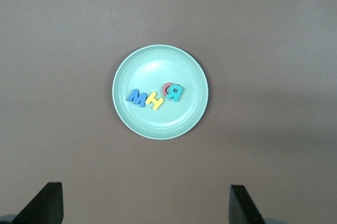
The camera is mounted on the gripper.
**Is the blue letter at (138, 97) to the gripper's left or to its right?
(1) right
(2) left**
2

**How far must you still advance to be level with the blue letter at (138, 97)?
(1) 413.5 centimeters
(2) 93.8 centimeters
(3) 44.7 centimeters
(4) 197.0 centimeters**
3

